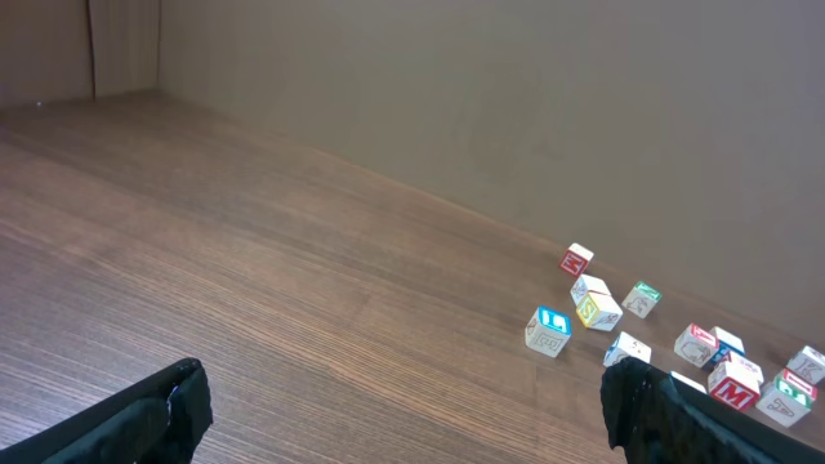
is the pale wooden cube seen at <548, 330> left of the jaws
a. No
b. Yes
a
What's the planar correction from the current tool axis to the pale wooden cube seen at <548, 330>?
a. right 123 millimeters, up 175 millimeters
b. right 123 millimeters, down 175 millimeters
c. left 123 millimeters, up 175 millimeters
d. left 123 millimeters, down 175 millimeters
b
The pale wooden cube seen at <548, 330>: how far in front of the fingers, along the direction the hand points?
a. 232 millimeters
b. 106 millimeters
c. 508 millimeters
a
